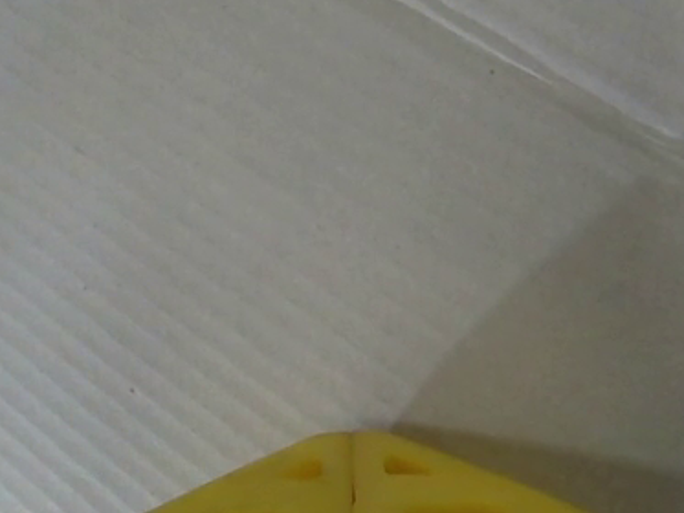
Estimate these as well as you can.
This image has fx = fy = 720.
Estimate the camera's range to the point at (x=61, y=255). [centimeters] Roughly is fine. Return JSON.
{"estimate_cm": 11}
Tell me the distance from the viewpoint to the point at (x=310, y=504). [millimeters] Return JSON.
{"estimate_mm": 74}
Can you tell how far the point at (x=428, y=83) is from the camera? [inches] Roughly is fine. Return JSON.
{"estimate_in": 4}
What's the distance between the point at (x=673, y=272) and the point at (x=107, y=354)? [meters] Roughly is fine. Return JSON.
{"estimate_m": 0.08}
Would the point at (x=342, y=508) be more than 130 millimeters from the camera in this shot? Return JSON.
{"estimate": false}
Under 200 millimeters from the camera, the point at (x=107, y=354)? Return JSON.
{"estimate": true}
